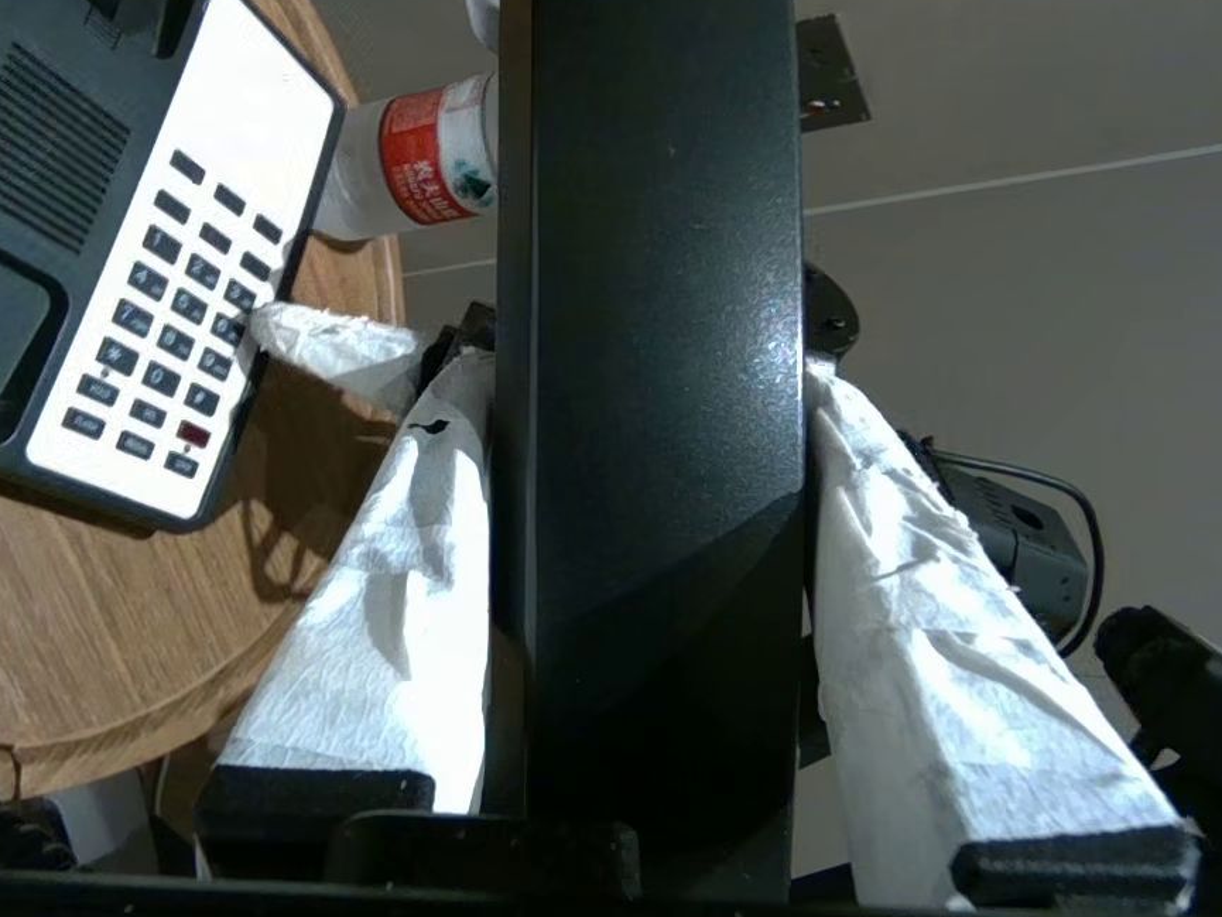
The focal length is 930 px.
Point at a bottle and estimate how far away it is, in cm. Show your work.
Location: (413, 175)
Endpoints: (393, 98), (421, 226)
Span in the image = √((421 - 393)² + (226 - 98)²) = 131 px
True span ≈ 6.0 cm
Depth = focal length · true span / span in the image = 930 · 6.0 / 131 = 42.6 cm
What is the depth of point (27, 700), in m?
0.331
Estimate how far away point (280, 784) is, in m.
0.064
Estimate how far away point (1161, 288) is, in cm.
86.9
